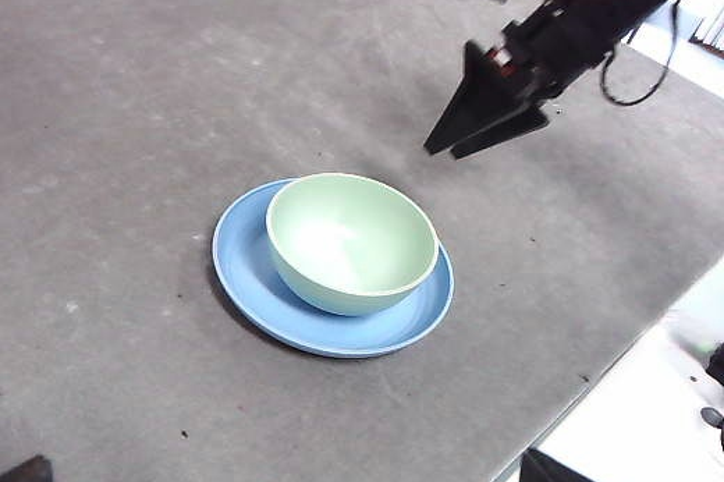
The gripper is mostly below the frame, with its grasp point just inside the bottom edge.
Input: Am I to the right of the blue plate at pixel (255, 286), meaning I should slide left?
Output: yep
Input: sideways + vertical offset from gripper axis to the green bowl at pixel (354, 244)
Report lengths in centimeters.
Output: 6 centimeters right, 6 centimeters down
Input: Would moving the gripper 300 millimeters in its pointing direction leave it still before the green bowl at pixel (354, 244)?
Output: yep
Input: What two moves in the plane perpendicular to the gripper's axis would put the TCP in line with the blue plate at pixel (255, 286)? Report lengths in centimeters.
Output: 3 centimeters left, 8 centimeters down
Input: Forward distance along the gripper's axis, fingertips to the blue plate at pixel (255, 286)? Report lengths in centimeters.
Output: roughly 38 centimeters
